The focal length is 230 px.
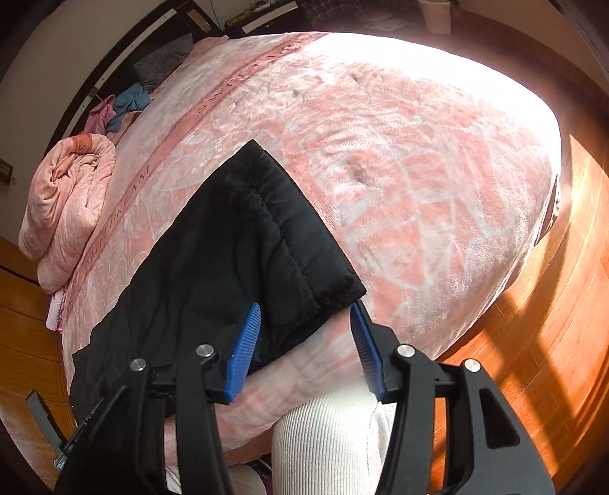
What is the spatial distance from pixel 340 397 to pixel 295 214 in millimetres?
157

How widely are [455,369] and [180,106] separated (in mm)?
800

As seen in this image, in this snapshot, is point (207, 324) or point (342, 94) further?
point (342, 94)

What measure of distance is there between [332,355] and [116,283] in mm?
434

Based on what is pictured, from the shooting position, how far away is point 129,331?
0.23 meters

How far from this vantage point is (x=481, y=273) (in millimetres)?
141

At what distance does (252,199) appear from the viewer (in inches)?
8.03

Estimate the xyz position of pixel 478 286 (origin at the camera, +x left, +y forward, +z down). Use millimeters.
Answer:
(-137, 147, 29)

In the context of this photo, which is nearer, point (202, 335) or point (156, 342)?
point (202, 335)

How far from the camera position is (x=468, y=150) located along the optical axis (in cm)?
16.1

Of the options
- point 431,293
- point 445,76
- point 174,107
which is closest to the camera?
point 431,293

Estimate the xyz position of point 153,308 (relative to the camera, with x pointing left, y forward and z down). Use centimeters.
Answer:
(18.4, 23.0, 7.0)

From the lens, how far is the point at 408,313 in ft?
0.49

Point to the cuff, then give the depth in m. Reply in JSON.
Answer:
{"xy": [304, 266], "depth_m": 0.159}

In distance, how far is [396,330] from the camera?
0.15 m

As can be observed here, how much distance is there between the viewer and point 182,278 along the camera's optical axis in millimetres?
218

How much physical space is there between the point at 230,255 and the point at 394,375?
0.17m

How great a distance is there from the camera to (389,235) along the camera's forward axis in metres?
0.17
